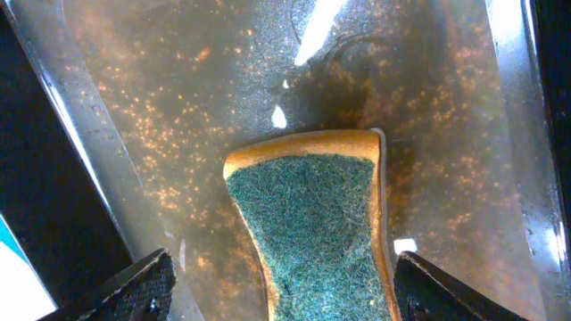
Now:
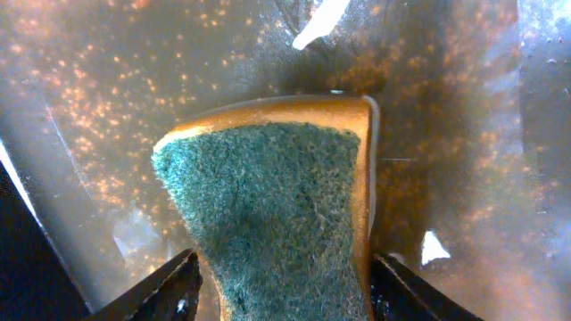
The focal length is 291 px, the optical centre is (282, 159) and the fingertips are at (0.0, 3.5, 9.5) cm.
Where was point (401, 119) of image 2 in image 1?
[401, 145]
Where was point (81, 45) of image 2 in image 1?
[153, 87]
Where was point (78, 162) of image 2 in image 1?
[144, 175]
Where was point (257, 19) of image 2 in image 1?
[292, 70]
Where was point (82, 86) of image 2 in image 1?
[151, 117]
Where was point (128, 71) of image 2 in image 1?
[189, 107]
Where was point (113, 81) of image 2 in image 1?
[177, 114]
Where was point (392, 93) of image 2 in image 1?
[394, 126]
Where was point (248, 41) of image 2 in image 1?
[284, 86]
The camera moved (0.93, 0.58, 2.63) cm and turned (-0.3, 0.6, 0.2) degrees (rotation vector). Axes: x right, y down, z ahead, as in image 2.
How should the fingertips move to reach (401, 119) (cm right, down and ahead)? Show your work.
In image 1: (401, 145)
Lens distortion: small
Corrected for the turn = (401, 145) rotated by (0.3, -0.6, -0.2) degrees = (397, 143)
Shift in y = 143 - 119 = 24 px
Pixels from centre = 143 - 159 = -16 px
Depth = (focal length * move down - pixels from centre * move ahead) / shift = (291 * 0.58 - (-16) * 2.63) / 24 = (168.78 - (-42.08)) / 24 = 210.86 / 24 = 8.8 cm
Right of the camera = (x - centre x) * depth / focal length = (401 - 282) * 8.8 / 291 = 3.6 cm
Down from the camera = (y - centre y) * depth / focal length = (119 - 159) * 8.8 / 291 = -1.2 cm
From the fingertips = (right, down, depth) - fingertips = (3.6, -1.2, 8.8) - (0.0, 3.5, 9.5) = (3.6, -4.7, -0.7) cm
Is that point where the fingertips would close? no
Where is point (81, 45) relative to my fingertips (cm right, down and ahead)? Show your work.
In image 1: (153, 87)
Lens distortion: small
Corrected for the turn = (153, 87) rotated by (0.3, -0.6, -0.2) degrees = (149, 85)
Shift in x = 149 - 81 = 68 px
Pixels from centre = 149 - 282 = -133 px
Depth = (focal length * move right - pixels from centre * move ahead) / shift = (291 * 0.93 - (-133) * 2.63) / 68 = (270.63 - (-349.79)) / 68 = 620.42 / 68 = 9.1 cm
Right of the camera = (x - centre x) * depth / focal length = (81 - 282) * 9.1 / 291 = -6.3 cm
Down from the camera = (y - centre y) * depth / focal length = (45 - 159) * 9.1 / 291 = -3.6 cm
From the fingertips = (right, down, depth) - fingertips = (-6.3, -3.6, 9.1) - (0.0, 3.5, 9.5) = (-6.3, -7.1, -0.4) cm
Is that point where the fingertips would close? no
